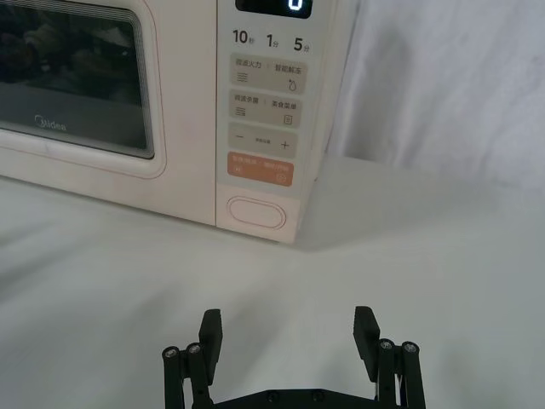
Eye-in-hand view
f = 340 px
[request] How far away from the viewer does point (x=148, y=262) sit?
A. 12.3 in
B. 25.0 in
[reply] A.
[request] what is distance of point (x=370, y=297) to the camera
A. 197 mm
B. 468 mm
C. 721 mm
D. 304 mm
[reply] D.
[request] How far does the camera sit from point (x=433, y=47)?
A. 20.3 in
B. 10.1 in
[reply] A.
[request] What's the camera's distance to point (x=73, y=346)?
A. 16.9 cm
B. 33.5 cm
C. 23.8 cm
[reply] C.
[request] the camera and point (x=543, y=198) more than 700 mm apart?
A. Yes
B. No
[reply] B.
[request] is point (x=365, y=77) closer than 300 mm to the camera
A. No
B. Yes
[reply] A.
